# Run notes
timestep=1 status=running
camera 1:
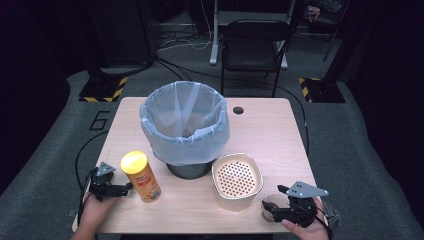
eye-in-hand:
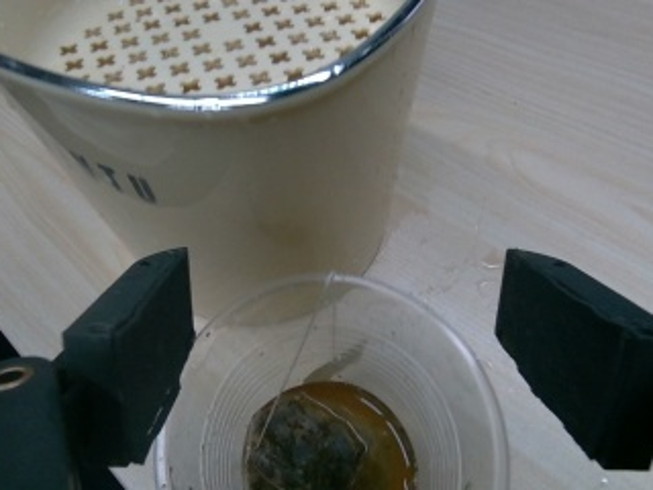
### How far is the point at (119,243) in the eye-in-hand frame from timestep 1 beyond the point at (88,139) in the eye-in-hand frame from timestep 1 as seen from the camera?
11.9 cm

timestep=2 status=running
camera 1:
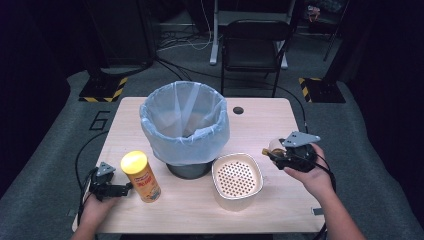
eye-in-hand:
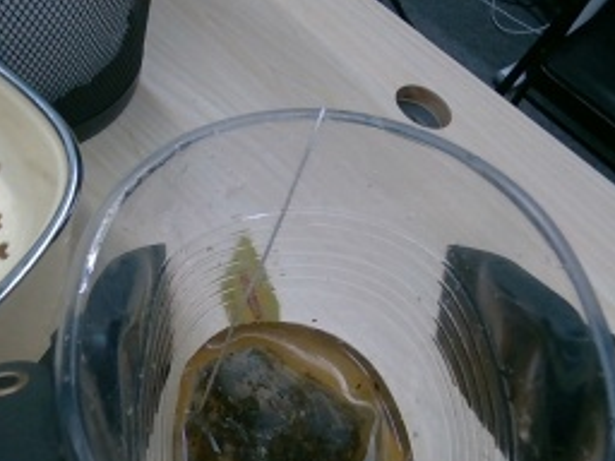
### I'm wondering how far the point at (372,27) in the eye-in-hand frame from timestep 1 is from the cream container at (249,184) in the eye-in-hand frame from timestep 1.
8.1 cm

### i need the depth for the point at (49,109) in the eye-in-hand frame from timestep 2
15.5 cm

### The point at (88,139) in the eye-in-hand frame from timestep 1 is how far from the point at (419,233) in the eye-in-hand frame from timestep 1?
16.5 cm

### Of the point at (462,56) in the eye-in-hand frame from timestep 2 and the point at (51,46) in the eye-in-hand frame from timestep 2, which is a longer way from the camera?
The point at (462,56) in the eye-in-hand frame from timestep 2

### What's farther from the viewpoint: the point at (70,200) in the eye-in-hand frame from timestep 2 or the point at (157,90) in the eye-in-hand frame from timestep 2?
The point at (157,90) in the eye-in-hand frame from timestep 2

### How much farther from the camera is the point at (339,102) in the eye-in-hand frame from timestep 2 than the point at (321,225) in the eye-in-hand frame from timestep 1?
26.2 cm

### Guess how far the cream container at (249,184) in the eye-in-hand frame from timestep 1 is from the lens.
12.0 cm

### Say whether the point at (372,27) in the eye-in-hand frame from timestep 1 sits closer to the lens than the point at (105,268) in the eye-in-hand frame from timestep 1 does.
Yes

